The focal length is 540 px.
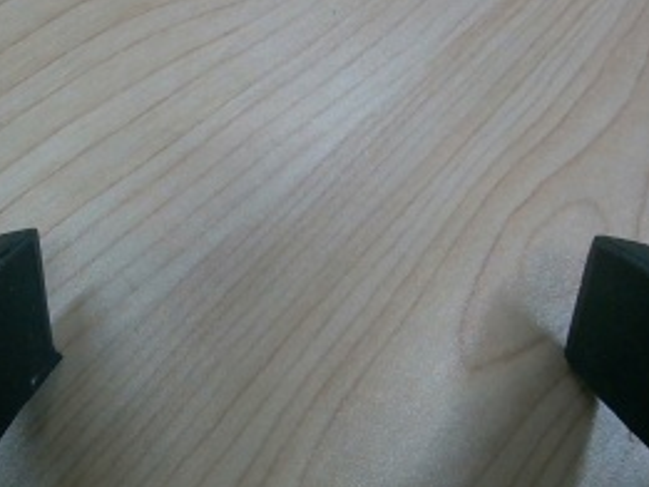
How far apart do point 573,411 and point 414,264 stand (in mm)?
37

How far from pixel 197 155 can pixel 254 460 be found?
6.2 cm

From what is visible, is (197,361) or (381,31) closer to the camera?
(197,361)

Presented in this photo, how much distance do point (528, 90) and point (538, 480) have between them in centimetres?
8.3

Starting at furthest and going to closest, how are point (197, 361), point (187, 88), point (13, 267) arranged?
point (187, 88), point (197, 361), point (13, 267)

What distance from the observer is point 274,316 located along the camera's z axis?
0.331 ft

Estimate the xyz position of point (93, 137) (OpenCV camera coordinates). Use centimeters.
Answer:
(-5.0, -2.3, 11.2)

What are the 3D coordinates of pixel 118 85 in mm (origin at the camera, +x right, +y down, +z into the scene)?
(-47, -36, 117)

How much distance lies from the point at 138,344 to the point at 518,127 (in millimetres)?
93

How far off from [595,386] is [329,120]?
0.071m

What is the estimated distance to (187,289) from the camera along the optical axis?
0.332 feet

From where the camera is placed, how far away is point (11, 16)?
122mm

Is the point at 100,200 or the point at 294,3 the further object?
the point at 294,3

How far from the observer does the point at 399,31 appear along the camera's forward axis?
0.435ft

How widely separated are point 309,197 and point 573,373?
59 millimetres

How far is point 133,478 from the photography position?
0.286 ft

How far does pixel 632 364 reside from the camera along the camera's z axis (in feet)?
0.266

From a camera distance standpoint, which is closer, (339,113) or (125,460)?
(125,460)

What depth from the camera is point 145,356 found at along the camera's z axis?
9.5 centimetres

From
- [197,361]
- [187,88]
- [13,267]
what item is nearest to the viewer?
[13,267]

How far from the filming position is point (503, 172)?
119mm

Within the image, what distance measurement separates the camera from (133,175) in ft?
0.358

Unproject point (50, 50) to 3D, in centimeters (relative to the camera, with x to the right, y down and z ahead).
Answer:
(-6.4, -4.5, 11.9)
